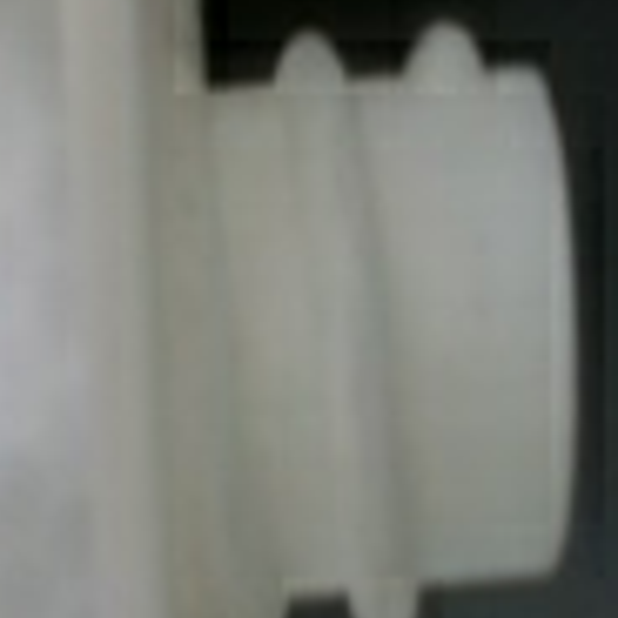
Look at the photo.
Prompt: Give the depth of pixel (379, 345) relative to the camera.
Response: 72 millimetres

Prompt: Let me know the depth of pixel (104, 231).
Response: 61 millimetres

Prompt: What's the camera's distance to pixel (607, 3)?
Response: 102 millimetres

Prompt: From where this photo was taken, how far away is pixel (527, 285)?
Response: 72 millimetres

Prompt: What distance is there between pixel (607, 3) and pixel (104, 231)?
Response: 59 millimetres

